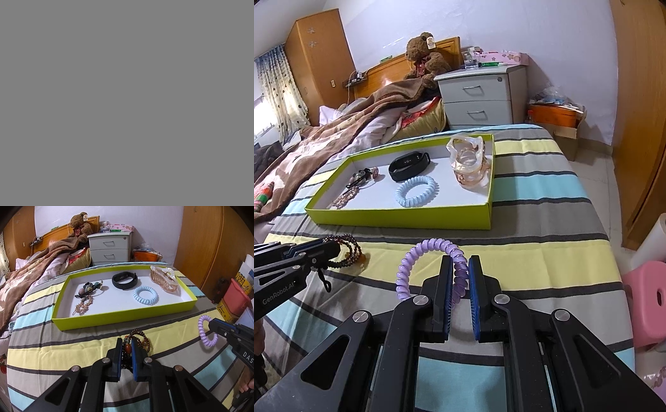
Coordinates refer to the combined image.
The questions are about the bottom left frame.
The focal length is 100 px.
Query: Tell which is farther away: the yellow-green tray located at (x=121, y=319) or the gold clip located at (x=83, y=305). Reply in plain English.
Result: The gold clip is deeper.
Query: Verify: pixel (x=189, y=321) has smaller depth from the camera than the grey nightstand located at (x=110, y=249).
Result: Yes
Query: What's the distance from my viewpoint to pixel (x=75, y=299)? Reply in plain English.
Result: 8.0 inches or so.
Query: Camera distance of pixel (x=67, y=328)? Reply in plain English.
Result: It's about 5.8 inches away.
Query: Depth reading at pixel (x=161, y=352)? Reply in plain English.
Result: 5.3 inches.
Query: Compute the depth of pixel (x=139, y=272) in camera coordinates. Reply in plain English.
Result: 10.6 inches or so.
